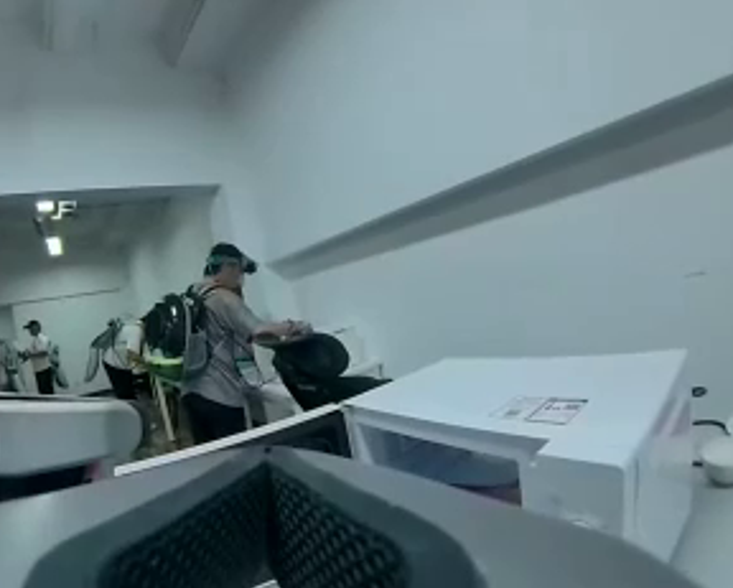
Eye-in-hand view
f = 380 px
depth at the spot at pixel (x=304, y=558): 0.09 metres.
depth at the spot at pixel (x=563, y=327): 1.41 metres.
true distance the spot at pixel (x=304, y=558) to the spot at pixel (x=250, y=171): 2.82 metres.
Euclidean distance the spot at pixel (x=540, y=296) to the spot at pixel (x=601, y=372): 1.04 metres.
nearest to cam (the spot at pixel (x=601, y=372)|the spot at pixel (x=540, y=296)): The spot at pixel (x=601, y=372).
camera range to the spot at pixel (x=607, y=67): 1.00 metres.
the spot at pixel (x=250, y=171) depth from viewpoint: 2.61 metres.
